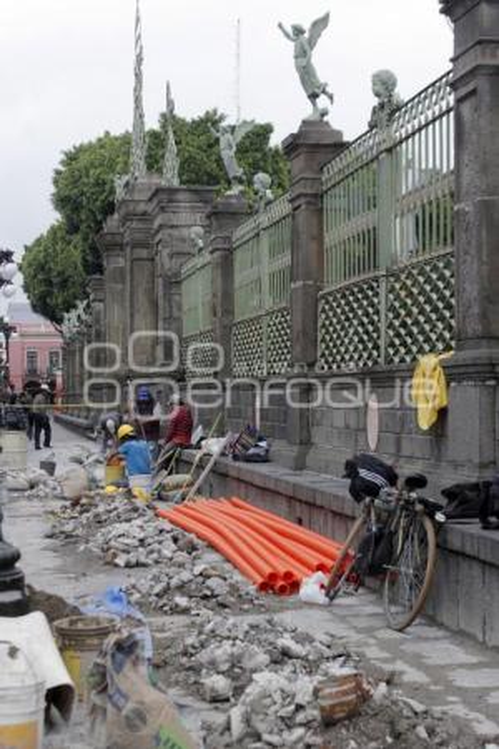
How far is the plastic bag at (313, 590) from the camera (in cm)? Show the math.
Endpoints: (316, 571), (316, 604)
Actual size ≈ 24.0 cm
Apparent size = 604 - 571 = 33 px
Focal length ≈ 1150 px
Distance = focal length · actual size / apparent size = 1150 · 24.0 / 33 = 836.4 cm
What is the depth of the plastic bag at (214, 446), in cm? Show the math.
Endpoints: (201, 445), (222, 445)
Actual size ≈ 29.2 cm
Apparent size = 222 - 201 = 21 px
Distance = focal length · actual size / apparent size = 1150 · 29.2 / 21 = 1599.0 cm
